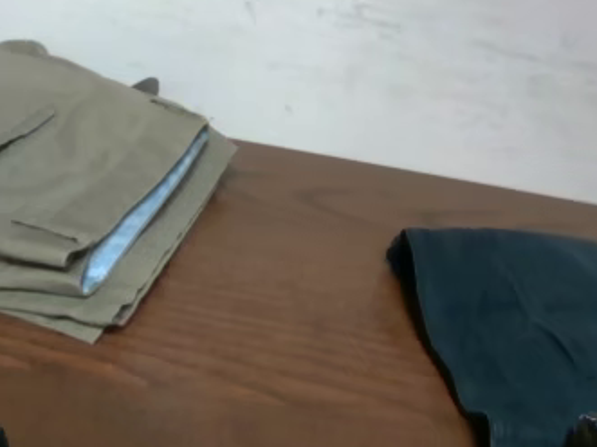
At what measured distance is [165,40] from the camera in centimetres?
55.1

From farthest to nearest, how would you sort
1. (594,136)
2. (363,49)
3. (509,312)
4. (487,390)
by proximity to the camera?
(594,136) > (363,49) > (509,312) > (487,390)

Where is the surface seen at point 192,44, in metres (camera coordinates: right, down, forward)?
(-0.100, -0.168, 0.554)

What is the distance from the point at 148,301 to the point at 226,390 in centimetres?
8.5

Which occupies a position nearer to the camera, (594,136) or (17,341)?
(17,341)

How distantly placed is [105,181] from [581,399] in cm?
34.4

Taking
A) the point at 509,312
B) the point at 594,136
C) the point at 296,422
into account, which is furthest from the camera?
the point at 594,136

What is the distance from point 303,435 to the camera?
0.302m

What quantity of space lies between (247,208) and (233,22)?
182mm

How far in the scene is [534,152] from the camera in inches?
24.32

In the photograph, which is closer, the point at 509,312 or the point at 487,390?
the point at 487,390

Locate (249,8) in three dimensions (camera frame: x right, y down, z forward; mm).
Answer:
(-45, -196, 539)

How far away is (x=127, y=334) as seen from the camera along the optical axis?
0.338 m

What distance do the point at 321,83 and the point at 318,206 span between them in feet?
0.440

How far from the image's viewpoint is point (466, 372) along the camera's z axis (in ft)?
1.192

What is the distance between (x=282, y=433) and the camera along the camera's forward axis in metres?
0.301

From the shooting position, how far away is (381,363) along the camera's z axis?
1.185 feet

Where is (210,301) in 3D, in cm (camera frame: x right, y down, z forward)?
(-5.7, 5.1, 37.8)

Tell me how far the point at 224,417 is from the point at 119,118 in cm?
27.2

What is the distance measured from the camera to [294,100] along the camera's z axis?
58.3 cm

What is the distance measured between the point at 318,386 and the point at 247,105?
0.334 metres

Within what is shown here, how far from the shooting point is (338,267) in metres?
0.442
